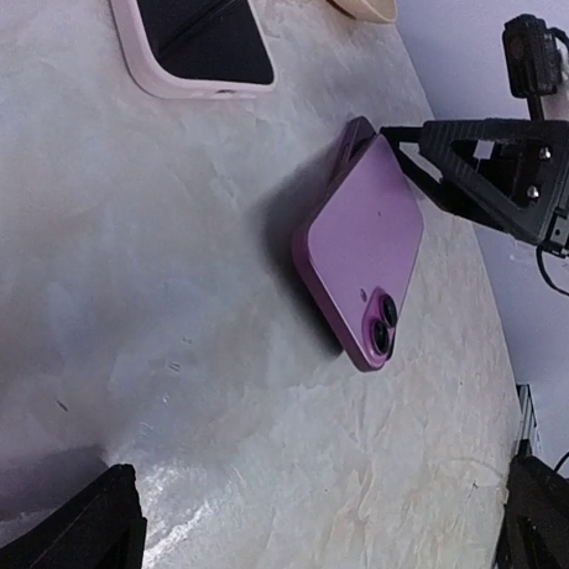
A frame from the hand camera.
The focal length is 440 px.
Q: how far is the phone at (191, 38) in front of gripper along the direction its pointing
[A] 5.2 cm [B] 10.0 cm
A: B
Q: Would you need to slide right to line up with the phone at (191, 38)?
[A] No [B] Yes
A: A
Q: For alignment with the pink case at (356, 249), would you move the gripper left or right?
[A] left [B] right
A: B
